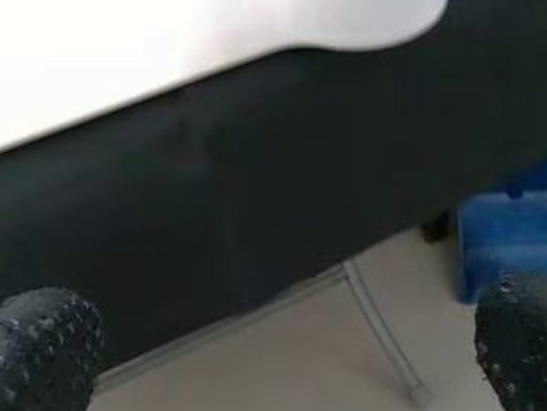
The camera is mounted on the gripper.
please estimate depth for point (484, 270)
Report lengths in cm. Round it.
Answer: approx. 97 cm
Quick one: depth of point (380, 62)? Report lengths in cm. Round it.
Answer: approx. 21 cm
Work out how far point (79, 171) is from the camera's viewpoint. Report lengths in cm. Round it.
Answer: approx. 19 cm
Measure the straight-line distance from point (318, 106) to point (8, 228). Report lengths in cm. Round it.
Answer: approx. 10 cm
9.3 cm — is point (98, 216) closer than that to the camera?
Answer: no
Depth estimate for point (318, 106), please. Report lengths in cm. Round it.
Answer: approx. 20 cm
i need the depth for point (8, 228)
Report lengths in cm. Round it.
Answer: approx. 19 cm
